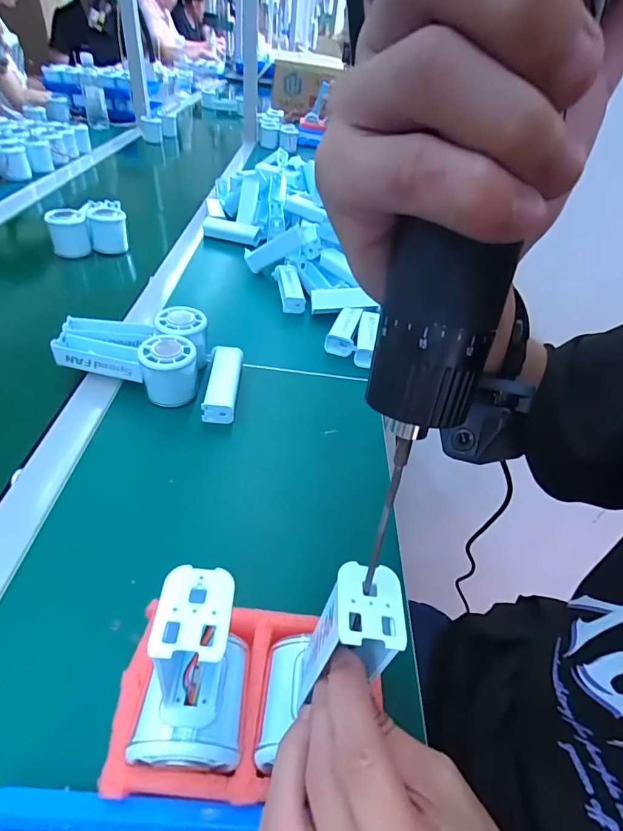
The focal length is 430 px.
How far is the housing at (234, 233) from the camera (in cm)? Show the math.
Endpoints: (202, 225), (259, 237)
Actual size ~ 10.9 cm
Apparent size = sqrt((259 - 202)**2 + (237 - 225)**2) = 58 px
Depth = focal length * actual size / apparent size = 430 * 10.9 / 58 = 80.8 cm
